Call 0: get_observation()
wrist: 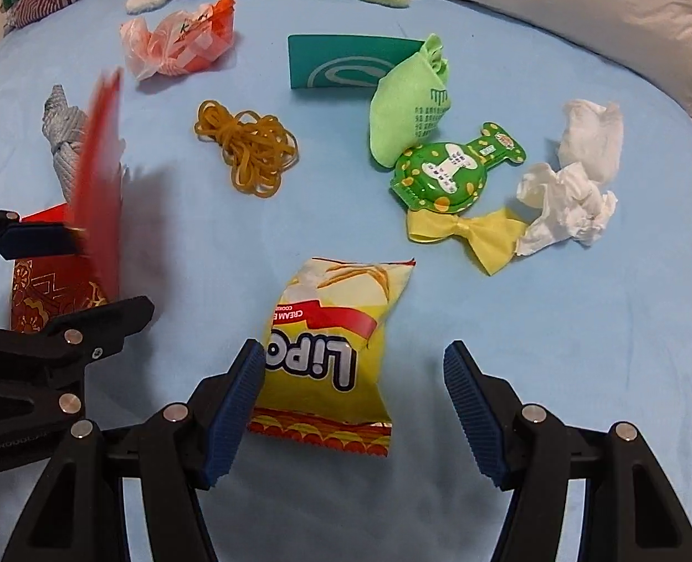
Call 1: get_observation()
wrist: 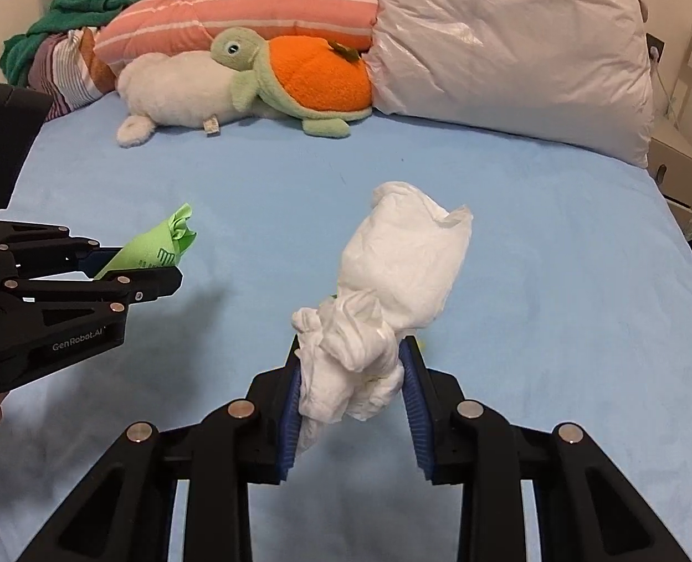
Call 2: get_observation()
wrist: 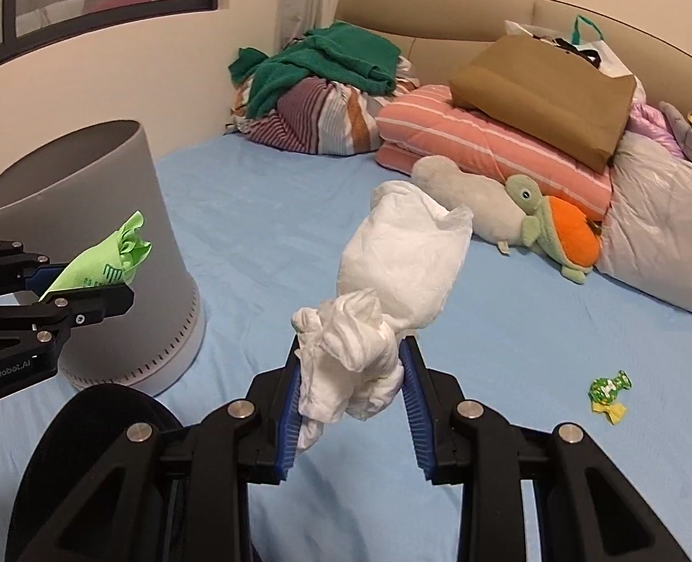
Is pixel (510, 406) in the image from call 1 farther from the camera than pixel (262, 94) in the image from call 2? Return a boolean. False
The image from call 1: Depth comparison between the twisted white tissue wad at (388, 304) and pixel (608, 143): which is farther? Pixel (608, 143)
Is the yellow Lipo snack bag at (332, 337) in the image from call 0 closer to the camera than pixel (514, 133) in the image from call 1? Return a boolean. True
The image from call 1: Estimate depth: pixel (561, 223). About 312 mm
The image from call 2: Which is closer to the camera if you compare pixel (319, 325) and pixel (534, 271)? Pixel (319, 325)
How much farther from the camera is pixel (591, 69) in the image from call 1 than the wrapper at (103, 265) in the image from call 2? 159 mm
